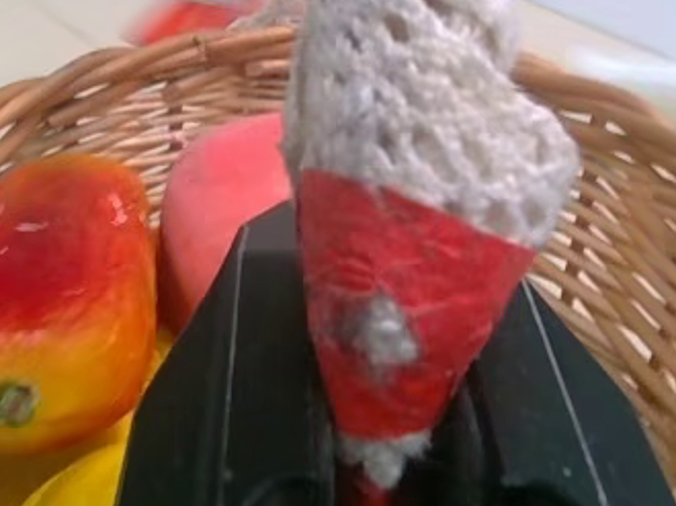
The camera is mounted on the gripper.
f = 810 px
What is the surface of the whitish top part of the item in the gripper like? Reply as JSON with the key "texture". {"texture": "rough and bumpy with small holes or pits"}
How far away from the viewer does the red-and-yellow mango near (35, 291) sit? 6.3in from the camera.
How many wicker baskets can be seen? One
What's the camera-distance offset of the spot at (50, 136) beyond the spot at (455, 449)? Looks like 6.1in.
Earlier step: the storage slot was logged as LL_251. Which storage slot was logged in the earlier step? LL_251
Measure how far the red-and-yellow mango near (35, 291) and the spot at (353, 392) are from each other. They're about 4.6in apart.
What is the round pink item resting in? A wicker basket
